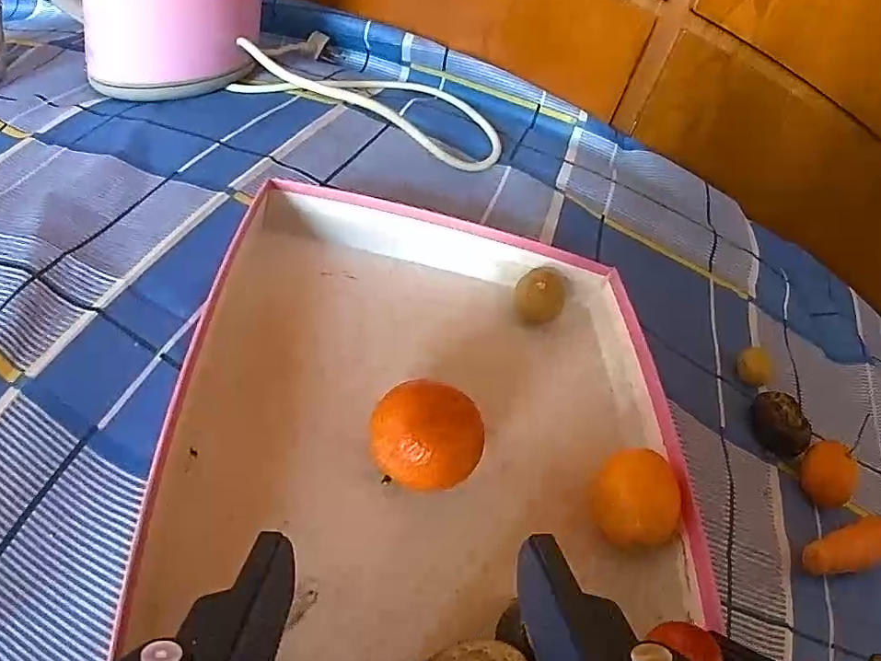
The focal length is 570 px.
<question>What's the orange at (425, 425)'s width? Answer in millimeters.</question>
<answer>About 38 mm.</answer>
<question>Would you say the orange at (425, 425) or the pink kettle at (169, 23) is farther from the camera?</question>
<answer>The pink kettle.</answer>
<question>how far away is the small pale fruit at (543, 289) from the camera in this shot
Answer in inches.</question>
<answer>About 10.5 in.</answer>
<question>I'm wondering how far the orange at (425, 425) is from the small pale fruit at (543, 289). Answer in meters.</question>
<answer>About 0.122 m.</answer>
